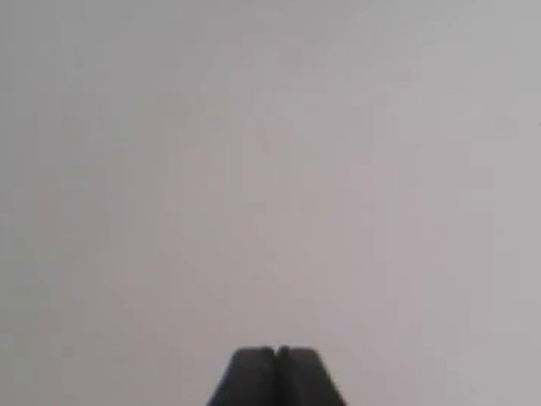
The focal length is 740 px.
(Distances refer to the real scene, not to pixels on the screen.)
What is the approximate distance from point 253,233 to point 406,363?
22.7 centimetres

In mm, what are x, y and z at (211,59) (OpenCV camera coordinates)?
(-52, -125, 645)

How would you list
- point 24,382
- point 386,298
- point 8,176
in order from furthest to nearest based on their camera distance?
point 386,298 > point 24,382 > point 8,176

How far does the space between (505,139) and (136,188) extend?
369 millimetres

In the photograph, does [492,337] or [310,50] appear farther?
[492,337]

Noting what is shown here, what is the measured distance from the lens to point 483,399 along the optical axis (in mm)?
819

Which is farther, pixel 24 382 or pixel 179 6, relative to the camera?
pixel 24 382

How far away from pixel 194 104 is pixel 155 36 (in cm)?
6.6

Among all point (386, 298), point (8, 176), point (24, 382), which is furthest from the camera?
point (386, 298)

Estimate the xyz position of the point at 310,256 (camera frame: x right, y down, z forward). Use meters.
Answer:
(0.039, 0.052, 0.719)

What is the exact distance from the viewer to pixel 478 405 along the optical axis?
0.820 metres

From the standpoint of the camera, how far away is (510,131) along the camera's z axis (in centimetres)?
74.1

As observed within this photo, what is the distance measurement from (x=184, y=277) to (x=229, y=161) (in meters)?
0.116

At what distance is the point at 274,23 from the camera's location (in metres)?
0.651

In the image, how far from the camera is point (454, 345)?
0.791 metres

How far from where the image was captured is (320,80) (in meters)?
0.676

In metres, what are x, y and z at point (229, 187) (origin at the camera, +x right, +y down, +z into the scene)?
(-0.038, -0.015, 0.679)

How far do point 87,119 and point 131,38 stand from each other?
0.256 ft

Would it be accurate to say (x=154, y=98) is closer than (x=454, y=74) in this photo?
Yes

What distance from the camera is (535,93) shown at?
2.422ft

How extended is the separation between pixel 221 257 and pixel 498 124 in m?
0.305

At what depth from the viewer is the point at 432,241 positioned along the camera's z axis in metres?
0.752

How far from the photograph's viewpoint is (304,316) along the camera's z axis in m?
0.733
